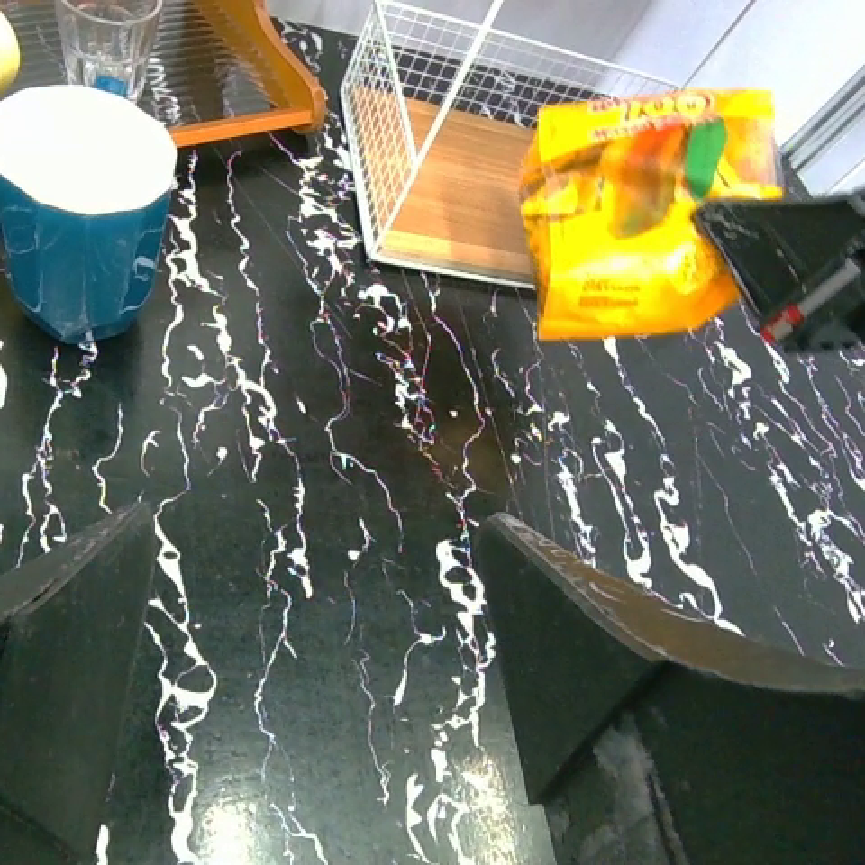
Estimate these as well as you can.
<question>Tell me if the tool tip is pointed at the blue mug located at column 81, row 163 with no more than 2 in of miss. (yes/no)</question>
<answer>No</answer>
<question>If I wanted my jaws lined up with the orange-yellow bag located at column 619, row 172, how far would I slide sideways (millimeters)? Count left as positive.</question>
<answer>-166</answer>
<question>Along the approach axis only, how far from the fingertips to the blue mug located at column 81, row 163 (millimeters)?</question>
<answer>210</answer>
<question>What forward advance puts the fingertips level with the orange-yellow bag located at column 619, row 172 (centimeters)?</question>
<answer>29.5</answer>
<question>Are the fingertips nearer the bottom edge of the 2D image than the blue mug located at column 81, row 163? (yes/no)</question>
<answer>Yes</answer>
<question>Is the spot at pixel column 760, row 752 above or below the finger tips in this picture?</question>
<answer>Below</answer>
